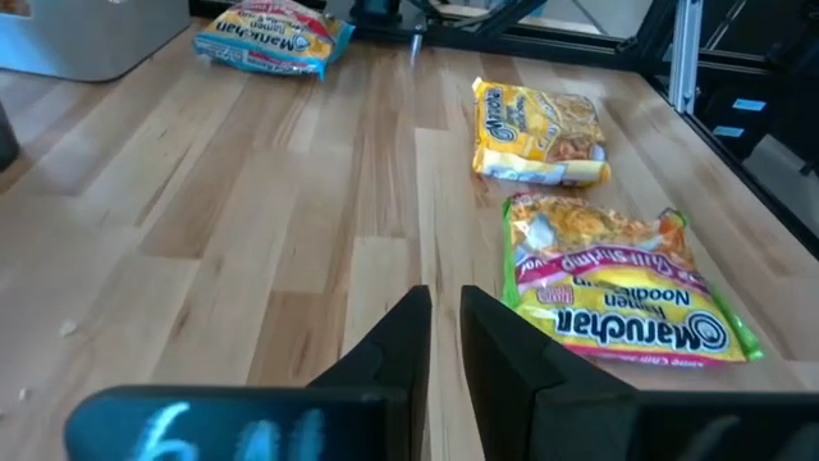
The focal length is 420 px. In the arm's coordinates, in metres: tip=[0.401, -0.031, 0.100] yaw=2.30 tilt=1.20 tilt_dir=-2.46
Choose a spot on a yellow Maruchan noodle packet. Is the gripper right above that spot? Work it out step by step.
Yellow Maruchan noodle packet: pixel (604, 286)
Spot straight below the gripper: below the picture
Offset right in the picture ≈ 0.104 m
Offset up in the picture ≈ 0.082 m
Picture right, in the arm's axes = (cos(yaw), sin(yaw)) = (cos(2.30), sin(2.30)) = (-0.666, 0.746)
Picture up, in the arm's axes = (-sin(yaw), cos(yaw)) = (-0.746, -0.666)
Move = offset right × picture right + offset up × picture up = 0.104 × (-0.666, 0.746) + 0.082 × (-0.746, -0.666) = (-0.130, 0.023) m
New position = tip + move = (0.401, -0.031) + (-0.130, 0.023) = (0.271, -0.008) m
Length of the move = √((-0.130)² + 0.023²) = 0.132 m
Lined up (within 0.02 m)? 0.132 ≥ 0.02, so no
